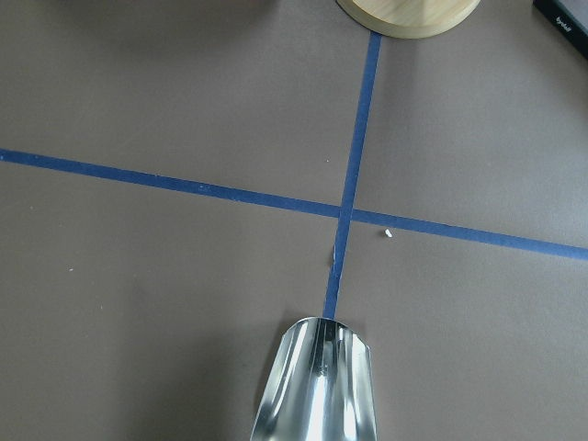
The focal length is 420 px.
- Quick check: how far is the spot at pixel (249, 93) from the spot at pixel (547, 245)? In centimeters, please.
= 28.7
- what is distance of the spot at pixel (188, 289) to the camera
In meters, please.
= 0.350
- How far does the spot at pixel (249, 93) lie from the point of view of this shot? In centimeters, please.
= 35.9
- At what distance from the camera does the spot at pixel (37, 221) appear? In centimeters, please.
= 34.6
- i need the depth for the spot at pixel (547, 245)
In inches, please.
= 14.4
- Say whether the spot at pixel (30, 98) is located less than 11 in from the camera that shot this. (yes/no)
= no
